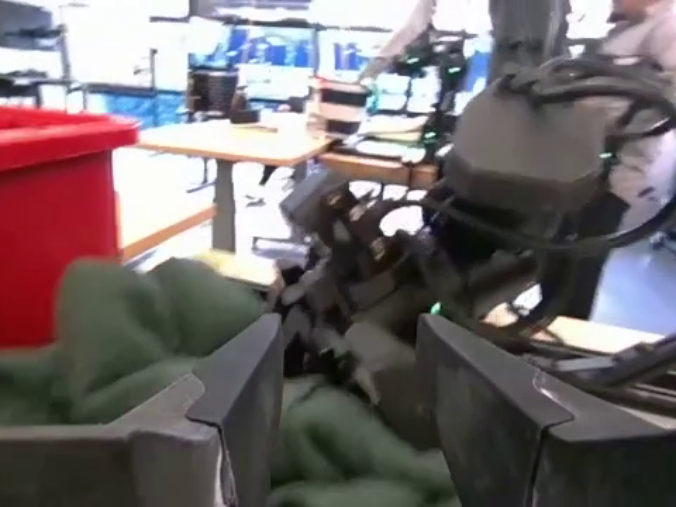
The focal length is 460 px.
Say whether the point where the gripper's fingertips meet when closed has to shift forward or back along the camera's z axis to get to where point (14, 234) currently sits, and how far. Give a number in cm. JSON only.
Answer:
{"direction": "forward", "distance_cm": 13.4}

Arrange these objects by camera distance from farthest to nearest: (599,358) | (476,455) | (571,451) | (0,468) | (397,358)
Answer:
(599,358) > (397,358) > (476,455) > (571,451) > (0,468)

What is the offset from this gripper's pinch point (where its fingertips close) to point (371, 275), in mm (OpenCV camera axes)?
(14, -8, 128)

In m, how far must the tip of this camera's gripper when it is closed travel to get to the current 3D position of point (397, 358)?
0.107

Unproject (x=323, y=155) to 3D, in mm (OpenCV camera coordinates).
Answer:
(-60, -375, 1755)

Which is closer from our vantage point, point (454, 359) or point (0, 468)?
point (0, 468)

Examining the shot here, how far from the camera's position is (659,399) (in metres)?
0.457

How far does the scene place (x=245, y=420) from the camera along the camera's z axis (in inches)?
2.70

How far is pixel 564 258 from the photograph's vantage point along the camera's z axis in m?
0.217

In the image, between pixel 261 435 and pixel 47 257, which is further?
pixel 47 257

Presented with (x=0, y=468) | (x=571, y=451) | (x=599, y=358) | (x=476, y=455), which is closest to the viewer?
(x=0, y=468)

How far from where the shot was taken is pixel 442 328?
9.6cm

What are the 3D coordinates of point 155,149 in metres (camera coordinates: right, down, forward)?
(-0.649, -0.368, 1.579)

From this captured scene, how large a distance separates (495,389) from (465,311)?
0.560 ft

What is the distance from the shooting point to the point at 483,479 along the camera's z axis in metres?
0.076

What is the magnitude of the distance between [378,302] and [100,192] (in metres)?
0.211

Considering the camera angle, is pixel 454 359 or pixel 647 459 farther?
pixel 454 359

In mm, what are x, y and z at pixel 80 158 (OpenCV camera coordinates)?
(-167, -62, 284)

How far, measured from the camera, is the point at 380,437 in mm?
190

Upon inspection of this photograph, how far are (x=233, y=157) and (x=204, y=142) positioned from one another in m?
0.221

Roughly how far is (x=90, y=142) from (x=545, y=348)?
18.66 inches

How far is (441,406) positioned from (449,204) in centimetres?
15.1

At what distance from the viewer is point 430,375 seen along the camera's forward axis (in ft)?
0.320

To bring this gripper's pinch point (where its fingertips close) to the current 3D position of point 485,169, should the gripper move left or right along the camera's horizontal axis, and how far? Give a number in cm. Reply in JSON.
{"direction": "right", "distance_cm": 6.4}

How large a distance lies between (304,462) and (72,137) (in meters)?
0.227

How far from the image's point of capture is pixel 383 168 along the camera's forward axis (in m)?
1.613

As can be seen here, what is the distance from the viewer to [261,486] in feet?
0.267
